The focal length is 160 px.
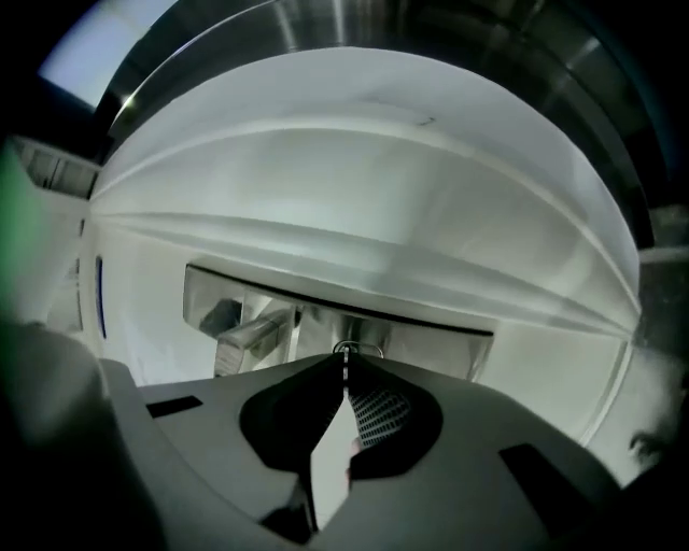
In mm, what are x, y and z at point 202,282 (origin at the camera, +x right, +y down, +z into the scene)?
(-148, 9, 136)

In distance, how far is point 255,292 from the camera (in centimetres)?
12.6

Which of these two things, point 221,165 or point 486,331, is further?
point 486,331

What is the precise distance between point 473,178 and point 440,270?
0.062 metres

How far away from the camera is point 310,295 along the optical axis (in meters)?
0.129

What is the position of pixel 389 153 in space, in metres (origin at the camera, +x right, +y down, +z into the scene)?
(0.025, -0.069, 0.079)

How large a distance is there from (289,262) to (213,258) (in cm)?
9.9

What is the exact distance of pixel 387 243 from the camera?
0.094 meters

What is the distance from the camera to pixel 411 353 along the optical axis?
11.9 centimetres

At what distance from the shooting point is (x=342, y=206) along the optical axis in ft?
0.300

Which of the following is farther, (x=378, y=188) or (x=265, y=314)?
(x=265, y=314)

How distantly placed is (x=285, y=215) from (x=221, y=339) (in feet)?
0.282

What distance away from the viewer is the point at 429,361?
0.119 m

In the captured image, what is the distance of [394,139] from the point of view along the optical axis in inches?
3.01

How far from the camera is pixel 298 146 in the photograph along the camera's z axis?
84 millimetres

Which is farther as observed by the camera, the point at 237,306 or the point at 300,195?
the point at 237,306

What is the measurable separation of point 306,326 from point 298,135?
5.34 inches

